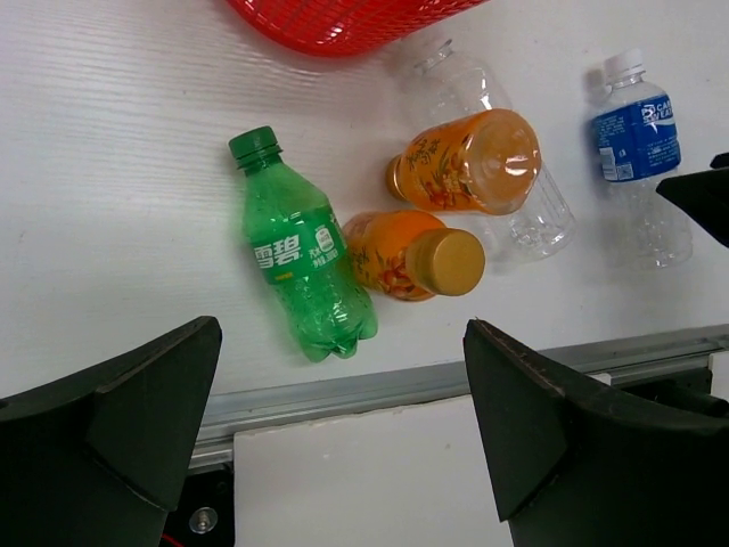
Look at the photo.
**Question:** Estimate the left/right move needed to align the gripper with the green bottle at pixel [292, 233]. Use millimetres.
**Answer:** Should be 34 millimetres left.

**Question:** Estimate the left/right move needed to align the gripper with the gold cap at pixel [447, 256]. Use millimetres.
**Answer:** Should be 56 millimetres right.

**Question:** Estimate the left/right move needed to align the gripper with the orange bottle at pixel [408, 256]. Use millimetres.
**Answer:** Should be 36 millimetres right.

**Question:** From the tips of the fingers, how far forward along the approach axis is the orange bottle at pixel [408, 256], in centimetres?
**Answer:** Looks like 10.0 centimetres.

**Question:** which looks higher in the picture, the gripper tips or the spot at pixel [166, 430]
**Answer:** In the picture, the gripper tips appear higher than the spot at pixel [166, 430].

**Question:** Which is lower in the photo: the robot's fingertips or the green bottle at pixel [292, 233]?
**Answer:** In the photo, the robot's fingertips appear lower than the green bottle at pixel [292, 233].

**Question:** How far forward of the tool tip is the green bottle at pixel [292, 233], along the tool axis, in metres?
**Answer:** Estimated 0.112 metres.

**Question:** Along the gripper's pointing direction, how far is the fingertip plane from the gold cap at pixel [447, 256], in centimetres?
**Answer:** Approx. 8.8 centimetres.

